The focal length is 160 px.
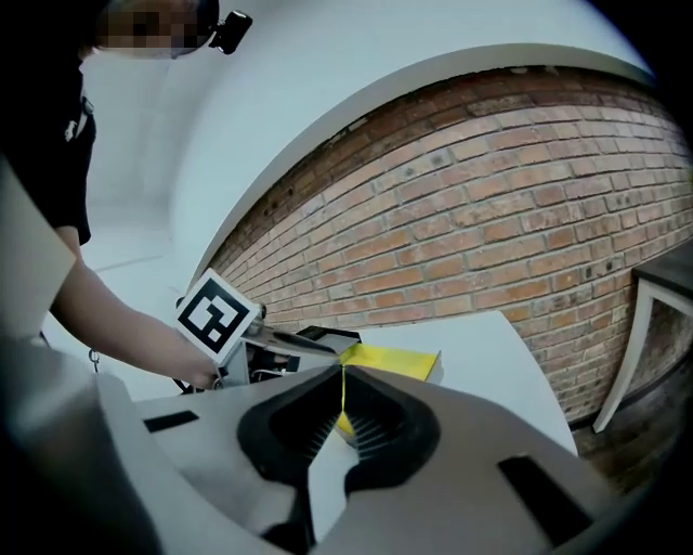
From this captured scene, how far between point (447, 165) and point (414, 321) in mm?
468

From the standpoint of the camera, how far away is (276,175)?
1.775 ft

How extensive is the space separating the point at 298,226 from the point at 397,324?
0.54m

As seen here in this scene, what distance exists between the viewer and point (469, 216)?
0.35 m

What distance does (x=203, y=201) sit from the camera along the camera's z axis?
816 millimetres

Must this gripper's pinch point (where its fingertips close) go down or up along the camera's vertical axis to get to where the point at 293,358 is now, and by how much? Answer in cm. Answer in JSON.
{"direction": "down", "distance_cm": 2.8}

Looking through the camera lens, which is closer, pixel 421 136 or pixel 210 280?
pixel 210 280

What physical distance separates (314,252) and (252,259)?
0.48 m

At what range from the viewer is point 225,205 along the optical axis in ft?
2.17

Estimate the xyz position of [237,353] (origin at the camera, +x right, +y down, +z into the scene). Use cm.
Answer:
(-9.9, 6.5, 12.5)

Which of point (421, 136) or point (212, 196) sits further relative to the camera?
point (212, 196)

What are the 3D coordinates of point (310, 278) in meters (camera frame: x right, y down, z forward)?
(-0.153, -0.014, 0.667)

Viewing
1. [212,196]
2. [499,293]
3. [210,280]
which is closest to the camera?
[210,280]

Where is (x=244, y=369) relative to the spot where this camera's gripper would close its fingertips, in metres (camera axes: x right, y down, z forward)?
(-0.088, 0.028, 0.019)

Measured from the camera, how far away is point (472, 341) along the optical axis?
11.66 inches

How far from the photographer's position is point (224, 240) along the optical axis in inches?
36.03

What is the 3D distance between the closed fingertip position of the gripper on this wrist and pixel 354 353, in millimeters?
316

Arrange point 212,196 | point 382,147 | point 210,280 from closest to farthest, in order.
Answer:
point 210,280, point 382,147, point 212,196

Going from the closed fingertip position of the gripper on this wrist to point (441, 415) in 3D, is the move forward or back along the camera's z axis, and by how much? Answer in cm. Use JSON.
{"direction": "back", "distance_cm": 5.8}

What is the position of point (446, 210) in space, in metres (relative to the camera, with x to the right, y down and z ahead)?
(0.267, -0.189, 0.380)

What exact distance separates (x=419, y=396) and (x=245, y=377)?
14.7cm

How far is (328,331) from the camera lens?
480 millimetres

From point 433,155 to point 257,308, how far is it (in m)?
0.54

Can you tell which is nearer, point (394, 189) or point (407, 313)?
point (394, 189)

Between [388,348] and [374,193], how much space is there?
436 millimetres

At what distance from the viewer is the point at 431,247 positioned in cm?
42.2

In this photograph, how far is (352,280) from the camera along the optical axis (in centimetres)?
57.3
